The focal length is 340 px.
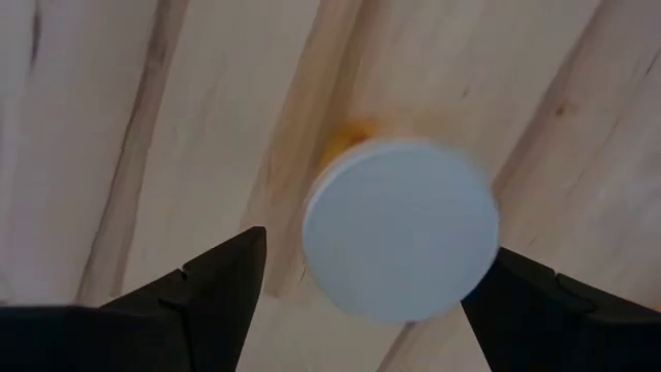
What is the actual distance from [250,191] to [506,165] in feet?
0.38

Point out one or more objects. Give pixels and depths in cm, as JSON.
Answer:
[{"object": "upright medicine bottle", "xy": [402, 229], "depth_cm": 7.8}]

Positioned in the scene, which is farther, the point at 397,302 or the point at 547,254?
the point at 547,254

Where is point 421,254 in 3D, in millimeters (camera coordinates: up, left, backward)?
(-16, -21, -80)

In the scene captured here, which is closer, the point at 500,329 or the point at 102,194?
the point at 500,329

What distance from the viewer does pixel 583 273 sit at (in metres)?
0.18

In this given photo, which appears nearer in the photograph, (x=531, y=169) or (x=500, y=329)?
(x=500, y=329)

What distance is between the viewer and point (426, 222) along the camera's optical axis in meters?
0.08

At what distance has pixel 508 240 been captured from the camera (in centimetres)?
16.7

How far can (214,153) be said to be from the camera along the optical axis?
142mm

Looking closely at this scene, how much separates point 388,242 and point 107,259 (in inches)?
5.63

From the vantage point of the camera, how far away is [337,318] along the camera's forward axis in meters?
0.18

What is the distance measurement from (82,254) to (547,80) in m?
0.22

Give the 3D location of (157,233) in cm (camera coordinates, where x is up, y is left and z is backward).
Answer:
(-2.0, 8.1, -15.3)

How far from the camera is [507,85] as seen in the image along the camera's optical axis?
0.14 meters

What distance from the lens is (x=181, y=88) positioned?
0.13m

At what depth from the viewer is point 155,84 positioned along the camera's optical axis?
0.13 meters

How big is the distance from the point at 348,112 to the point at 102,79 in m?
0.10
